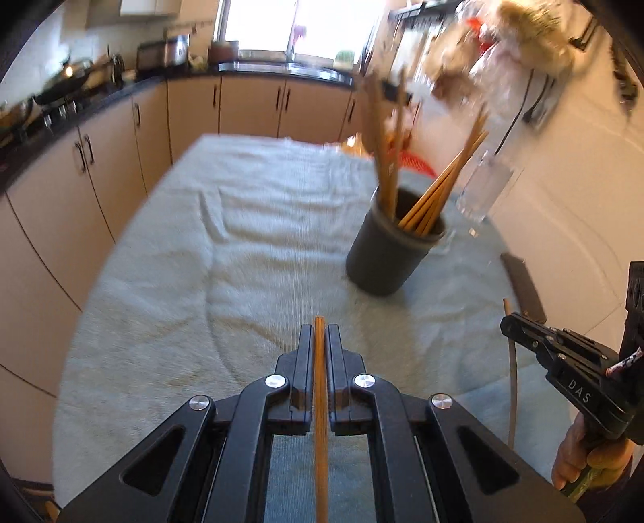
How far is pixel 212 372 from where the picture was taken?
18.4 centimetres

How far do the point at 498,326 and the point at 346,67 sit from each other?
1.919 metres

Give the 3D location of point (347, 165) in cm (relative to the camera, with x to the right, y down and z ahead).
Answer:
(5.5, -21.2, 47.7)

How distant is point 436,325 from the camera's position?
269mm

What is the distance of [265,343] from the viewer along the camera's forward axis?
21.3 cm

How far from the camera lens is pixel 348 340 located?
235 mm

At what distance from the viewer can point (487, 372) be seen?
237 millimetres

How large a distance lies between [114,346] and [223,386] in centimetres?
11.6

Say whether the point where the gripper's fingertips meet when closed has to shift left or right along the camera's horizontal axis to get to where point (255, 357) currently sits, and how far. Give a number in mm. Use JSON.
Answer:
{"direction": "left", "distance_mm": 57}

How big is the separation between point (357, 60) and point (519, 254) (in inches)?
68.29

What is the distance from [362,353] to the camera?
0.229 metres

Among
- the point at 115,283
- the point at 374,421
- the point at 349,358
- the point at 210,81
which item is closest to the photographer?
the point at 374,421

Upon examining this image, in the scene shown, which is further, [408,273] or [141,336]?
[408,273]

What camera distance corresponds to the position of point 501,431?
7.28 inches

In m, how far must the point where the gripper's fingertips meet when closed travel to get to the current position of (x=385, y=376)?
0.127

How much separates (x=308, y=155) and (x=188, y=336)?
16.14 inches

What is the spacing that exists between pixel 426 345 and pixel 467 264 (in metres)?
0.195

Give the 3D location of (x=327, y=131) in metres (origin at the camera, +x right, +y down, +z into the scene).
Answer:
(0.045, -0.804, 1.303)

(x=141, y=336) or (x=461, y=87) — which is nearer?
(x=141, y=336)

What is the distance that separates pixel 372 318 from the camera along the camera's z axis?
0.257 meters

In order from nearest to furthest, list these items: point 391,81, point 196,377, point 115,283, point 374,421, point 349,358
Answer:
point 374,421 < point 349,358 < point 196,377 < point 115,283 < point 391,81

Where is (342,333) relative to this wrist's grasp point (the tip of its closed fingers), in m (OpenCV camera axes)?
(0.022, 0.029, 0.108)

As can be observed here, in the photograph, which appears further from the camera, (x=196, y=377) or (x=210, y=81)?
(x=210, y=81)

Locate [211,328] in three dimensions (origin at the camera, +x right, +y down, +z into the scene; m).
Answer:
(-0.101, 0.055, 0.209)

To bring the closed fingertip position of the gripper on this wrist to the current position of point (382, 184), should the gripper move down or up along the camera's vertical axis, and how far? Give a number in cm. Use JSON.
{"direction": "up", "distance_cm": 11.0}

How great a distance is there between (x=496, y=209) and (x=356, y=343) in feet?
2.190

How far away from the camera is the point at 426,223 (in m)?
0.243
